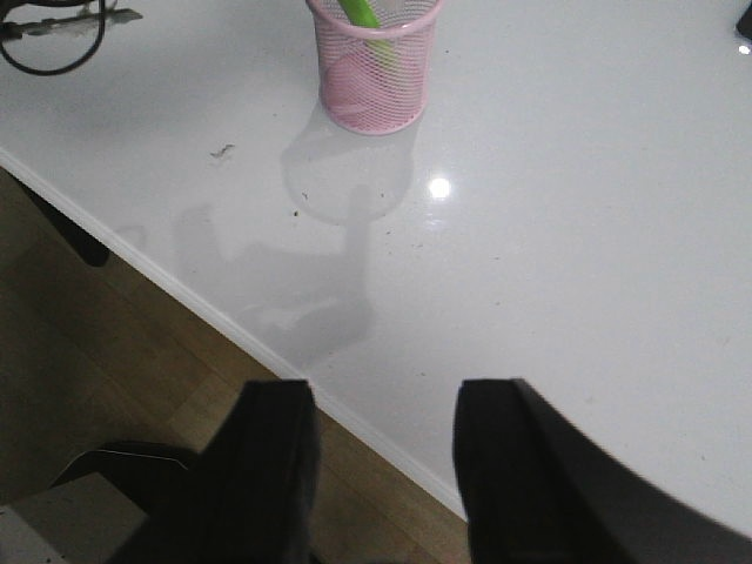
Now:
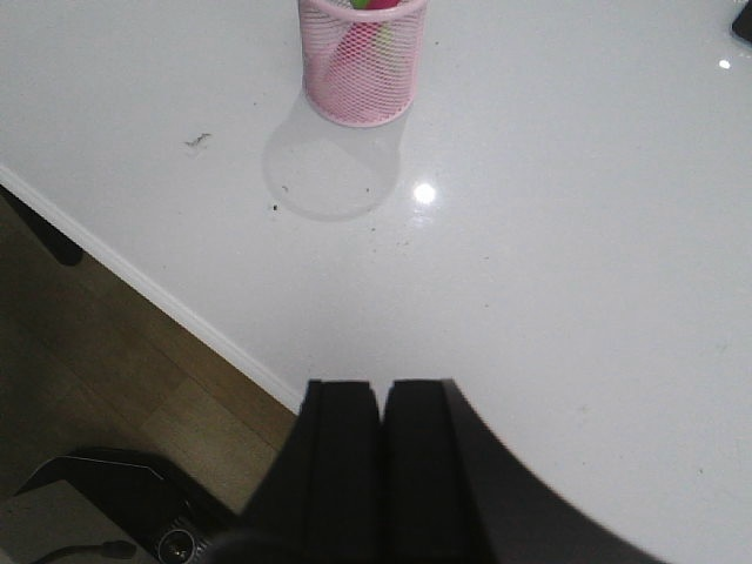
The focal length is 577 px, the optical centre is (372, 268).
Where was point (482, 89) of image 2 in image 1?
[491, 95]
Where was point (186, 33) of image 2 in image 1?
[208, 48]
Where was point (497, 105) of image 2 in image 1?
[506, 109]
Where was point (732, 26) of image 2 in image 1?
[737, 25]
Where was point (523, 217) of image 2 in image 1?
[531, 218]
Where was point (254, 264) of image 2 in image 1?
[277, 268]
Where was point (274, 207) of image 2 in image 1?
[295, 213]
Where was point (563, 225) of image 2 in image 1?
[570, 224]
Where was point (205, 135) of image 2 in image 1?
[228, 146]
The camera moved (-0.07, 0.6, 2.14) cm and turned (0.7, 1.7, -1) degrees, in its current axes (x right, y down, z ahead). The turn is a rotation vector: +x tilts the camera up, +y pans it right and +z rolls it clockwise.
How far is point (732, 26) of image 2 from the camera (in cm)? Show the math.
Match in image 1: (737, 25)
Lens distortion: small
With the camera's turn undone = (737, 25) rotated by (-0.7, -1.7, 1) degrees = (716, 44)
Shift in y = 44 - 26 = 18 px
Pixels from centre = 44 - 268 = -224 px
Depth = (focal length * move down - pixels from centre * move ahead) / shift = (577 * 0.6 - (-224) * 2.14) / 18 = (346.2 - (-479.36)) / 18 = 825.56 / 18 = 45.9 cm
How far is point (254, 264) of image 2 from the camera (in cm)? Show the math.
Match in image 1: (277, 268)
Lens distortion: small
With the camera's turn undone = (277, 268) rotated by (-0.7, -1.7, 1) degrees = (259, 273)
Shift in y = 273 - 264 = 9 px, too small to triangulate
Depth by eye ≈ 35.8 cm
